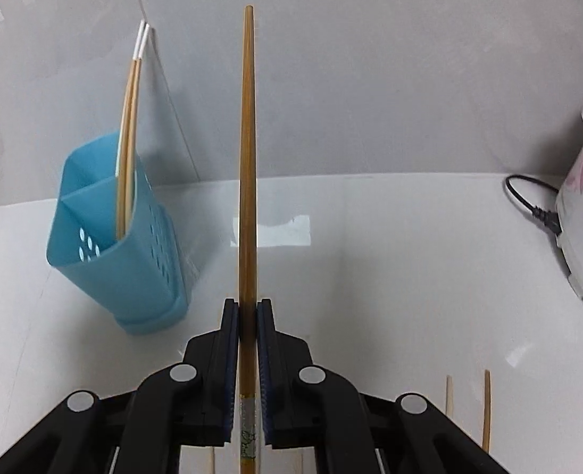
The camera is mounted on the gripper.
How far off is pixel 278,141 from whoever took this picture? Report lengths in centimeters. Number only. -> 36.9
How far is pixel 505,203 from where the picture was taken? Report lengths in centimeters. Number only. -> 37.4
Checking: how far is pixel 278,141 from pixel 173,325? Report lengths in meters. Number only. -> 0.233
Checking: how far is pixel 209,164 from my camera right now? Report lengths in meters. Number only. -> 0.391
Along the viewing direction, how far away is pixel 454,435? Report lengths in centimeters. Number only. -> 5.9
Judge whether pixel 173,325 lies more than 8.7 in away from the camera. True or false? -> True.
